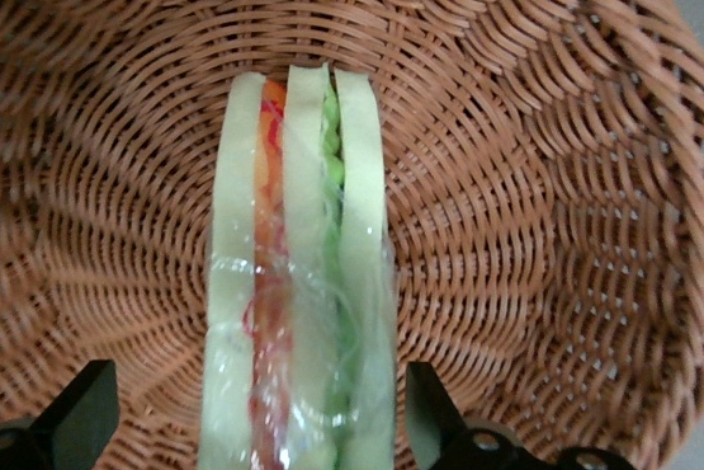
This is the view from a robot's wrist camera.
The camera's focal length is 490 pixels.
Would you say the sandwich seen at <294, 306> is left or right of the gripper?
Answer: right
